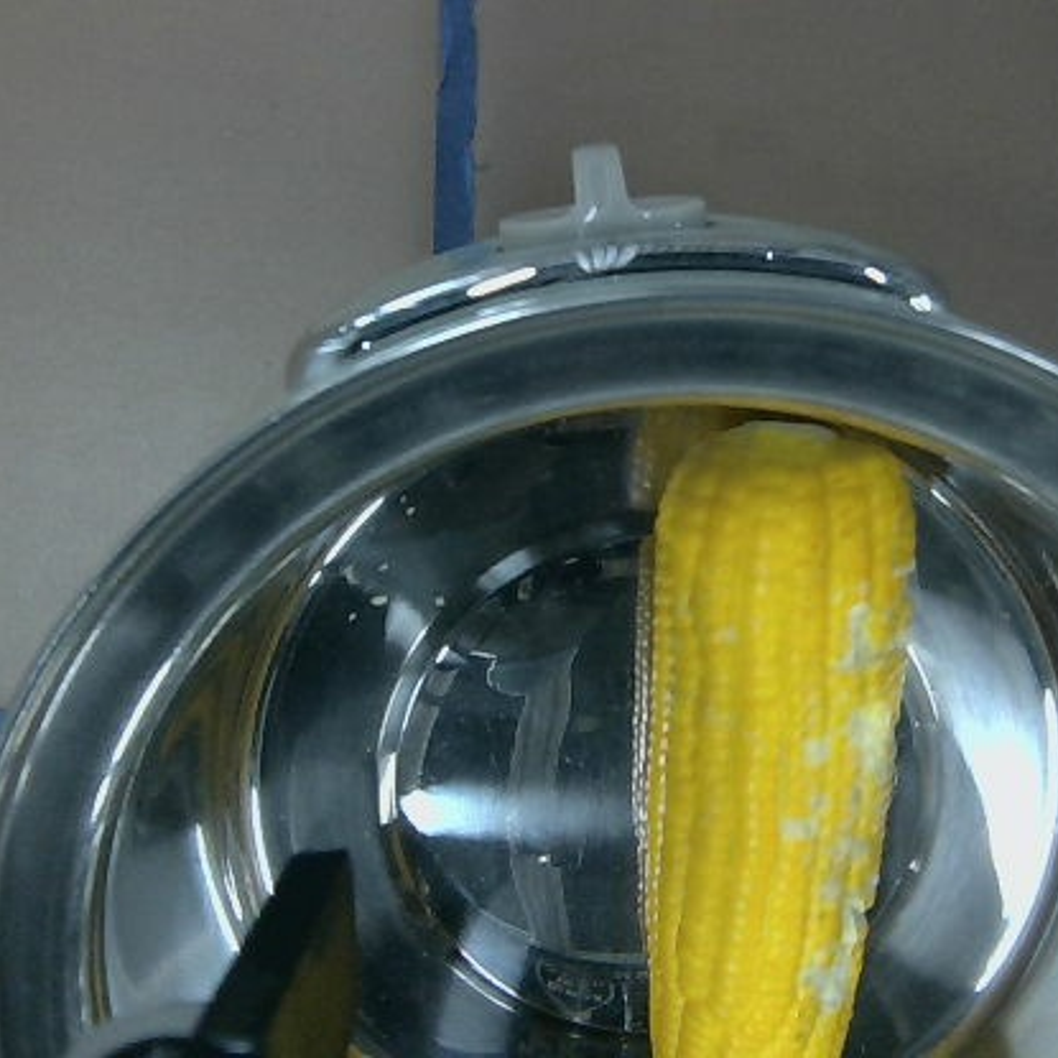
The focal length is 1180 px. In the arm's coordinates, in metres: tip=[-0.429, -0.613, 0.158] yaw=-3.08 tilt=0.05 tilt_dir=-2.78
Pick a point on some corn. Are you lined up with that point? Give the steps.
Corn: at (786, 521)
Where the gripper would land: (666, 714)
Offset right in the image: about 0.022 m
Offset up in the image: about 0.039 m
Image right, in the arm's axes = (cos(yaw), sin(yaw)) = (cos(-3.08), sin(-3.08)) = (-0.998, -0.062)
Image up, in the arm's axes = (-sin(yaw), cos(yaw)) = (0.062, -0.998)
Move = offset right * image right + offset up * image up = 0.022 * (-0.998, -0.062) + 0.039 * (0.062, -0.998) = (-0.020, -0.040) m
New position = tip + move = (-0.429, -0.613) + (-0.020, -0.040) = (-0.449, -0.653) m
Distance to move = sqrt((-0.020)^2 + (-0.040)^2) = 0.045 m
Lined up (within 0.02 m)? 0.045 >= 0.02, so no
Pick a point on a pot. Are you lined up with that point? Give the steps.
Pot: at (360, 643)
Where the gripper would land: (666, 714)
Offset right in the image: about -0.066 m
Offset up in the image: about 0.005 m
Image right, in the arm's axes = (cos(yaw), sin(yaw)) = (cos(-3.08), sin(-3.08)) = (-0.998, -0.062)
Image up, in the arm's axes = (-sin(yaw), cos(yaw)) = (0.062, -0.998)
Move = offset right * image right + offset up * image up = -0.066 * (-0.998, -0.062) + 0.005 * (0.062, -0.998) = (0.066, -0.001) m
New position = tip + move = (-0.429, -0.613) + (0.066, -0.001) = (-0.363, -0.614) m
Distance to move = sqrt(0.066^2 + (-0.001)^2) = 0.066 m
Lined up (within 0.02 m)? 0.066 >= 0.02, so no
